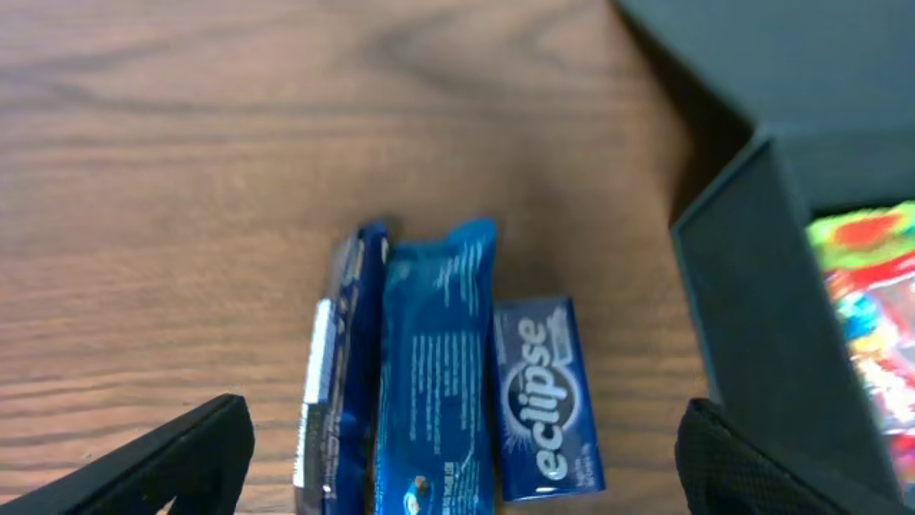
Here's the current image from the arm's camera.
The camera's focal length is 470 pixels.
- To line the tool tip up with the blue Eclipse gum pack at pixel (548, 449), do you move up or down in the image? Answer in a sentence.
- Head down to aim at the blue Eclipse gum pack at pixel (548, 449).
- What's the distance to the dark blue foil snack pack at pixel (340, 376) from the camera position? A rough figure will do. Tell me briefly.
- About 190 millimeters from the camera.
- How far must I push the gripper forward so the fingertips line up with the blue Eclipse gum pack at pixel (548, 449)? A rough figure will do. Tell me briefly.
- Approx. 55 millimeters.
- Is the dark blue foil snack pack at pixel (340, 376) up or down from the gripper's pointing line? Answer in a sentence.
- For pointing at the dark blue foil snack pack at pixel (340, 376), the required vertical shift in the end effector's frame is down.
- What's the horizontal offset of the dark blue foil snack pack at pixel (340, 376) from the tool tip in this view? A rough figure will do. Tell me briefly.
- Something like 48 millimeters left.
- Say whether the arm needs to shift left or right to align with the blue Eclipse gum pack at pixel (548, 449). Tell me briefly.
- Confirmed: right.
